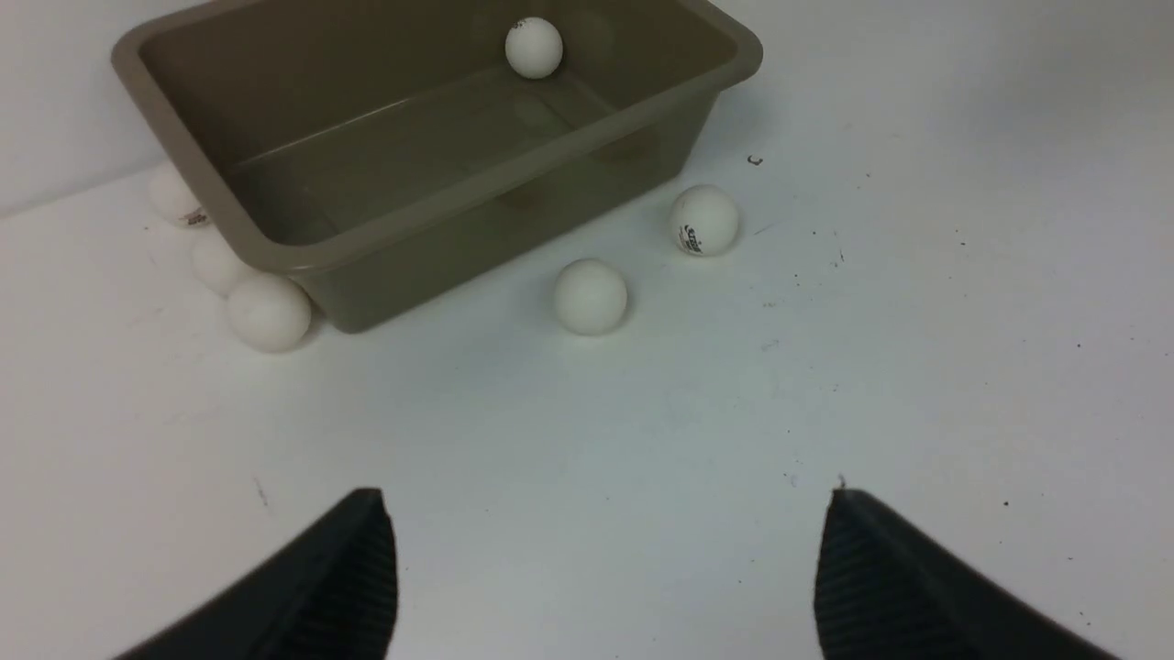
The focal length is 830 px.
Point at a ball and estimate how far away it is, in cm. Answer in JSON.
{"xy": [589, 285], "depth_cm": 42.4}
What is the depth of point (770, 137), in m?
0.577
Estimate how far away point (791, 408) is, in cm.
42.6
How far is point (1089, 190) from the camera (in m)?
0.554
